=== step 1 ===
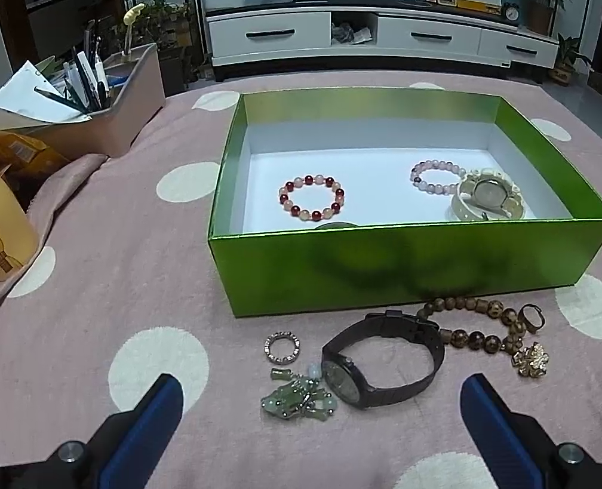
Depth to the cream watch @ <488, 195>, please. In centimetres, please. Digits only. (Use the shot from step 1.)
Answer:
29.2
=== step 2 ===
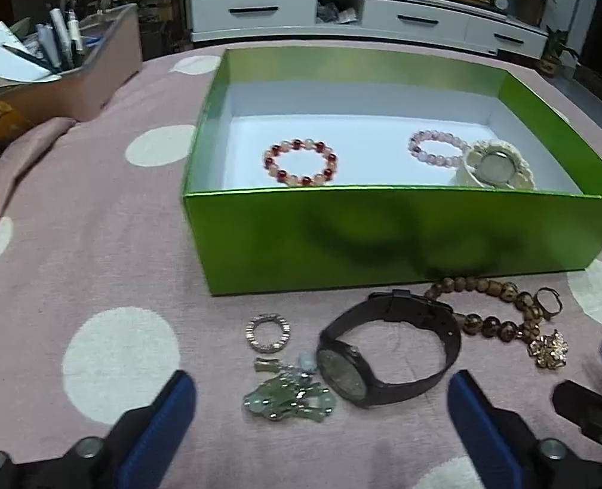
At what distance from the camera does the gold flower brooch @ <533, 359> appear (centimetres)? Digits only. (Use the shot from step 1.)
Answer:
18.8
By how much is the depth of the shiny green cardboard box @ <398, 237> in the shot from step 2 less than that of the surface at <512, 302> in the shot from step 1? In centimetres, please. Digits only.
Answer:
6.0
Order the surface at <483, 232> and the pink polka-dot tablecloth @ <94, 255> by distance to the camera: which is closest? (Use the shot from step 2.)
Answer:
surface at <483, 232>
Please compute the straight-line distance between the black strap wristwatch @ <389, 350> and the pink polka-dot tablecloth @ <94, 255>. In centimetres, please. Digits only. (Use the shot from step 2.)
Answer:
19.7
